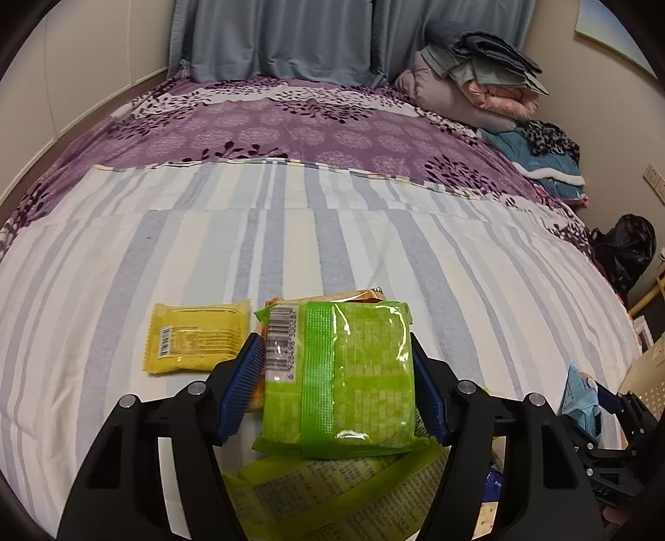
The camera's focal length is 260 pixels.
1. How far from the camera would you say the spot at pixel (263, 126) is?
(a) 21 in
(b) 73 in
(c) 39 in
a
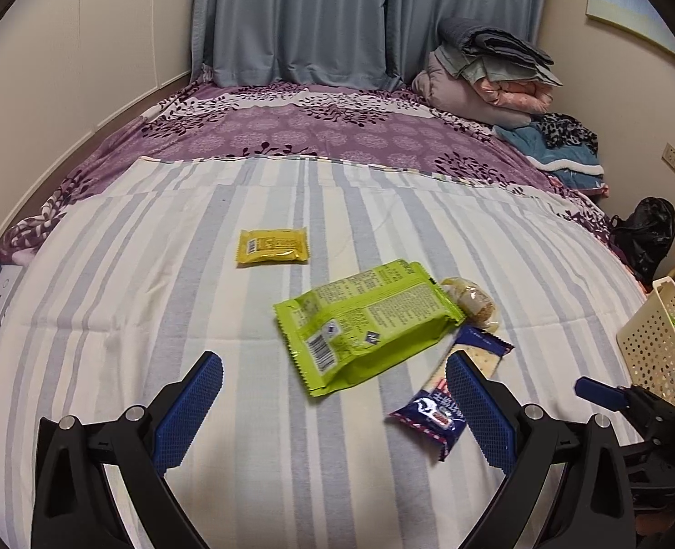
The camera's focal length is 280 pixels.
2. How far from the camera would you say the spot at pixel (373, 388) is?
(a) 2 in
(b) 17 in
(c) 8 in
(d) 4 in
c
